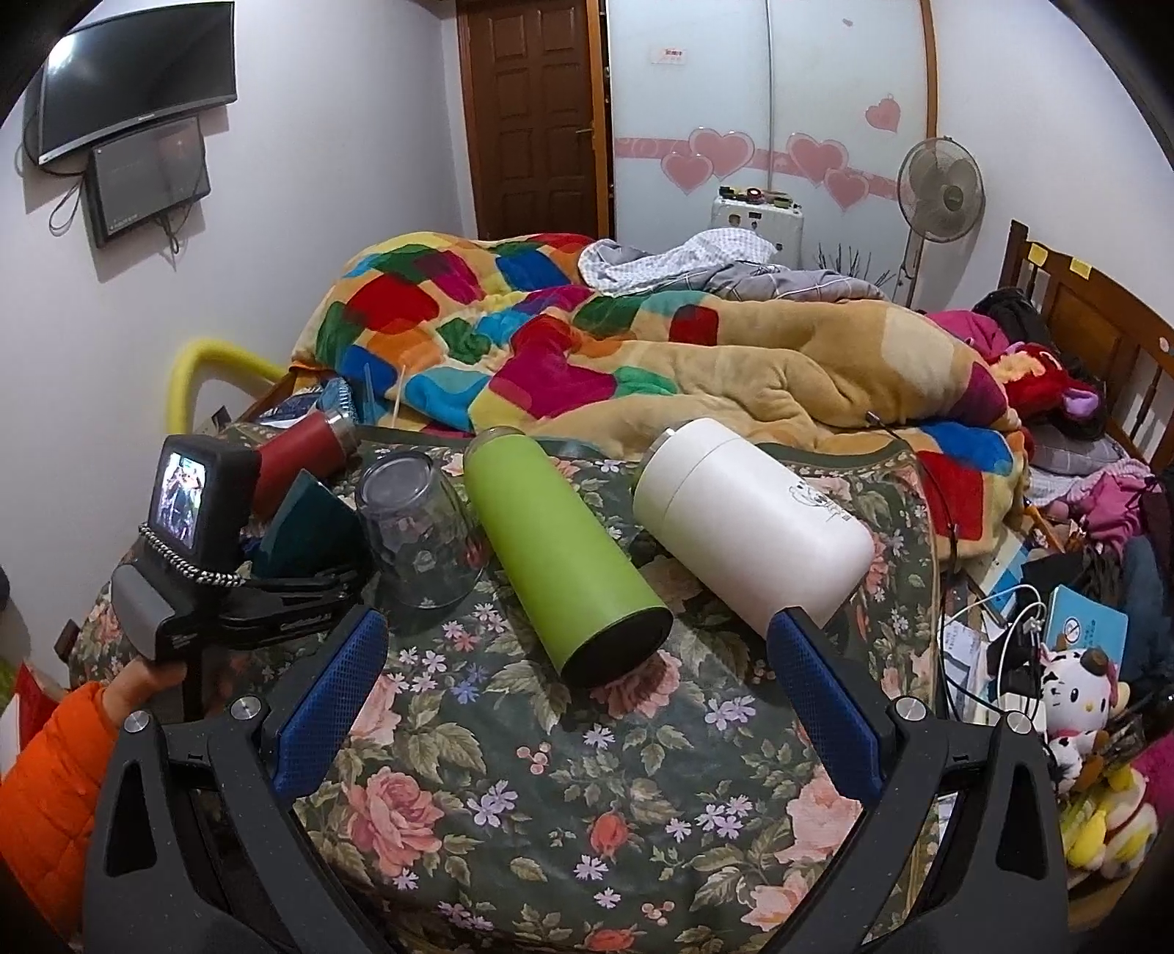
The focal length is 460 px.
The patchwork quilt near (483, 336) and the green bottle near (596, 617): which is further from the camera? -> I think the patchwork quilt.
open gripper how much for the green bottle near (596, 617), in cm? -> Close to 5.9 cm.
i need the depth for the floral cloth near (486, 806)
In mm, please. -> Its depth is about 187 mm.
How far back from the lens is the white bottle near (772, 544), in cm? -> It's 20.5 cm away.
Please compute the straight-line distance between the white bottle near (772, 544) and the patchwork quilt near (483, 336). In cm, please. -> That's roughly 69.1 cm.
